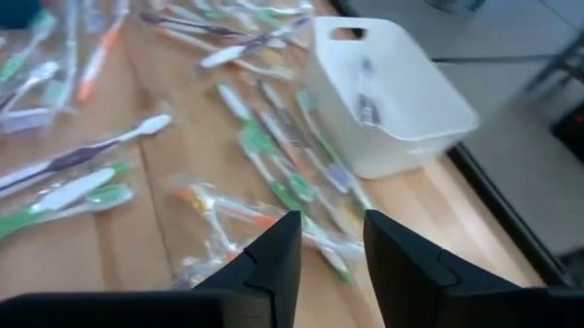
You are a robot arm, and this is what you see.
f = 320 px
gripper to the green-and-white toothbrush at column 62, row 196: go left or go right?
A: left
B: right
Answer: A: left
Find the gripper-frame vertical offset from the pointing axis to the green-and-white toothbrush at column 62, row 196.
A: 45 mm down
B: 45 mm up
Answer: A: 45 mm down
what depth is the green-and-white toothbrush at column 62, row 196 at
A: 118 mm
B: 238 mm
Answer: B: 238 mm
